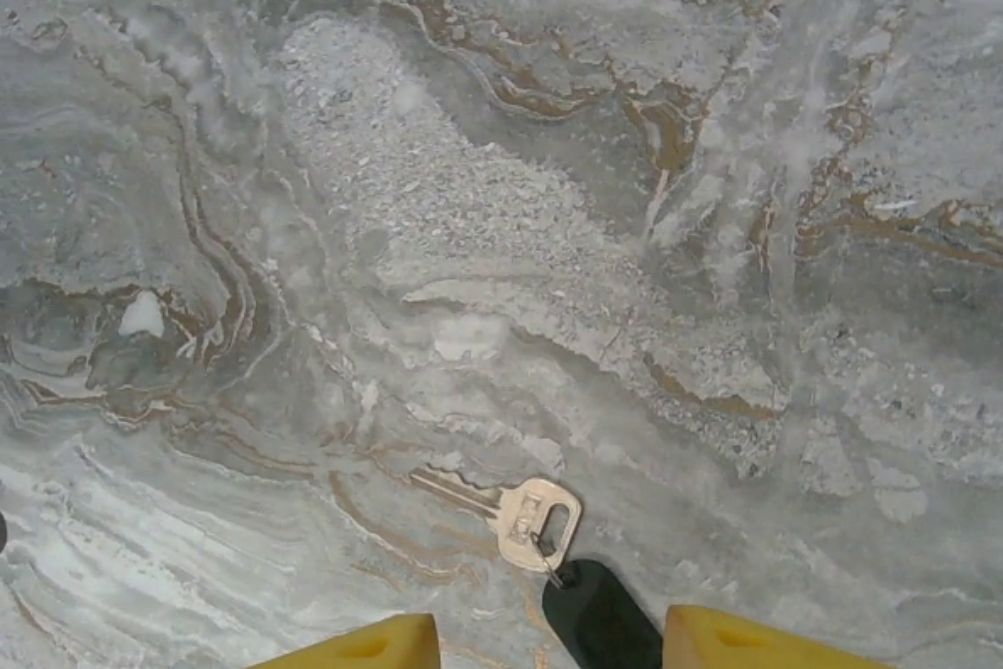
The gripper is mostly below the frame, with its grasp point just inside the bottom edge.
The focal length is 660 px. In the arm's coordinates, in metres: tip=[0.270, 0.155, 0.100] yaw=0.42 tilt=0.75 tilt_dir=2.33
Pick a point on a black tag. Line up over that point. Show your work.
Black tag: pixel (607, 646)
Spot straight below the gripper: (648, 605)
Gap right in the image ≈ -0.011 m
Gap up in the image ≈ -0.010 m
Image right, in the arm's axes = (cos(yaw), sin(yaw)) = (cos(0.42), sin(0.42)) = (0.913, 0.408)
Image up, in the arm's axes = (-sin(yaw), cos(yaw)) = (-0.408, 0.913)
Move = gap right * image right + gap up * image up = -0.011 * (0.913, 0.408) + (-0.010) * (-0.408, 0.913) = (-0.006, -0.014) m
Goal = tip + move = (0.270, 0.155) + (-0.006, -0.014) = (0.264, 0.141) m
Distance to move = sqrt((-0.006)^2 + (-0.014)^2) = 0.015 m
Lined up already (within 0.02 m)? 0.015 < 0.02, so yes
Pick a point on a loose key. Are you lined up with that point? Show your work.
Loose key: pixel (527, 522)
Spot straight below the gripper: (648, 605)
Gap right in the image ≈ -0.033 m
Gap up in the image ≈ 0.022 m
Image right, in the arm's axes = (cos(yaw), sin(yaw)) = (cos(0.42), sin(0.42)) = (0.913, 0.408)
Image up, in the arm's axes = (-sin(yaw), cos(yaw)) = (-0.408, 0.913)
Move = gap right * image right + gap up * image up = -0.033 * (0.913, 0.408) + 0.022 * (-0.408, 0.913) = (-0.039, 0.007) m
Goal = tip + move = (0.270, 0.155) + (-0.039, 0.007) = (0.231, 0.162) m
Distance to move = sqrt((-0.039)^2 + 0.007^2) = 0.040 m
Lined up (within 0.02 m)? 0.040 >= 0.02, so no
